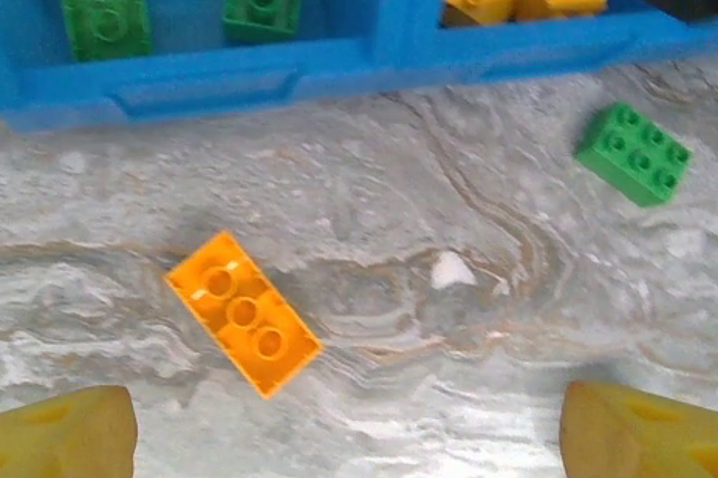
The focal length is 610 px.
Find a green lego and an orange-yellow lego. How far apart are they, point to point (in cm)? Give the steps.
Green lego: pixel (624, 149), depth ≈ 29.9 cm
Orange-yellow lego: pixel (222, 285), depth ≈ 25.1 cm
Difference in the image plane ≈ 19.9 cm
Depth difference = 29.9 - 25.1 = 4.8 cm
Straight-line distance = √(difference in the image plane² + depth difference²) = √(19.9² + 4.8²) = 20.5 cm
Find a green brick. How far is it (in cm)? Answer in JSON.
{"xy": [262, 6], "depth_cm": 27.7}
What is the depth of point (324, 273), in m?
0.279
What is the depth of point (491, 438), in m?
0.281
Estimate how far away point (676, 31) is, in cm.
27.3
